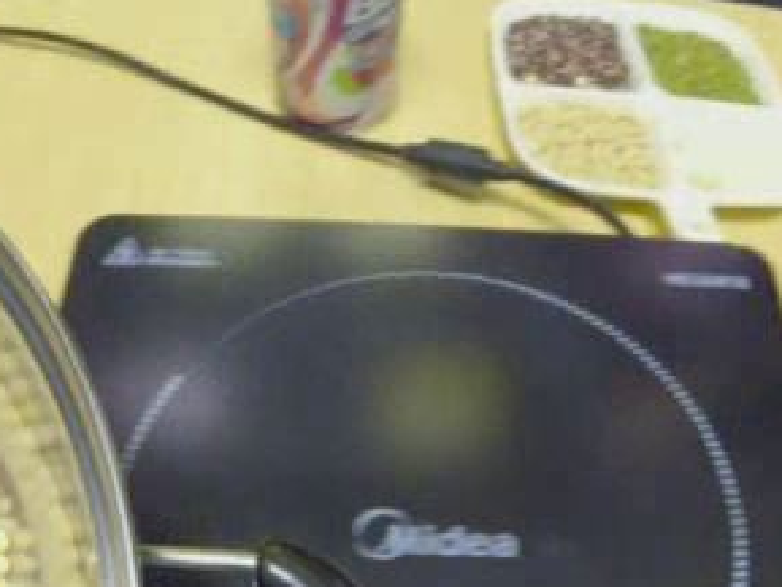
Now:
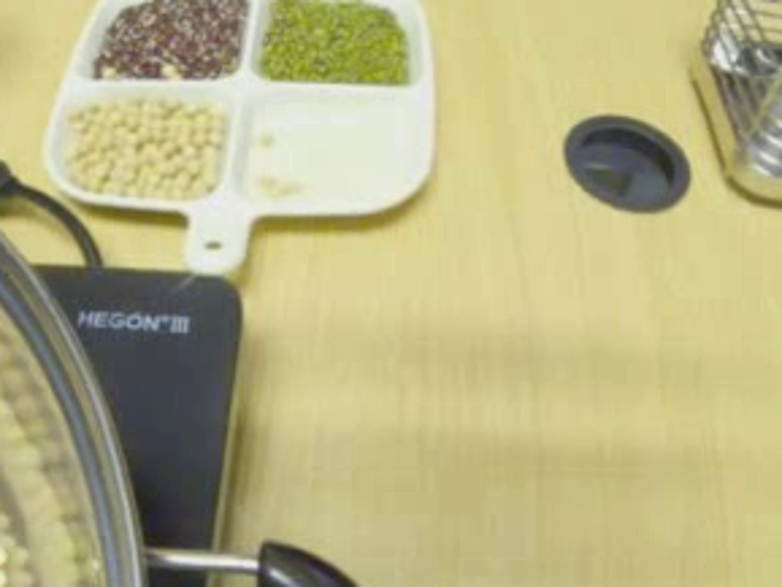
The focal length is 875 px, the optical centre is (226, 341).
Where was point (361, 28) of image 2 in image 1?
[711, 56]
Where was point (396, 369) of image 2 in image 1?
out of view
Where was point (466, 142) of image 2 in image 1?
out of view
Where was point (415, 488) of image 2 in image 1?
out of view
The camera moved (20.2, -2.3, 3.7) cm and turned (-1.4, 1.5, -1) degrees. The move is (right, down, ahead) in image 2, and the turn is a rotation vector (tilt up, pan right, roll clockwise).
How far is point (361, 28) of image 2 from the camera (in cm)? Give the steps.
Same point in image 1: (711, 56)
Lens distortion: too large to triangulate
Depth by eye ≈ 37.7 cm
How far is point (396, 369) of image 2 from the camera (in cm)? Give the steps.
Same point in image 1: out of view, so can't triangulate
Depth by eye ≈ 29.4 cm
